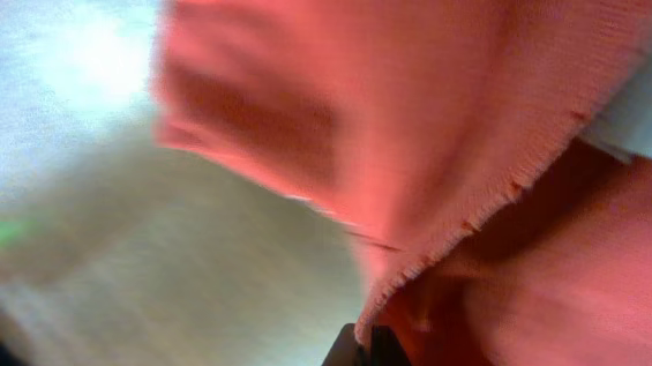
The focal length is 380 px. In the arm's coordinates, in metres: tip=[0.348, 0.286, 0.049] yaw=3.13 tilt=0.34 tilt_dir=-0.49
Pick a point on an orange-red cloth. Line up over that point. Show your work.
Orange-red cloth: at (398, 109)
Spot straight below the gripper: (395, 285)
Error right in the image ≈ -0.003 m
Error up in the image ≈ 0.057 m
Image right, in the arm's axes = (cos(yaw), sin(yaw)) = (cos(3.13), sin(3.13)) = (-1.000, 0.012)
Image up, in the arm's axes = (-sin(yaw), cos(yaw)) = (-0.012, -1.000)
Move = error right × image right + error up × image up = -0.003 × (-1.000, 0.012) + 0.057 × (-0.012, -1.000) = (0.002, -0.057) m
Goal = tip + move = (0.348, 0.286) + (0.002, -0.057) = (0.350, 0.229) m
Distance to move = √(0.002² + (-0.057)²) = 0.057 m
Already lined up (within 0.02 m)? 0.057 ≥ 0.02, so no
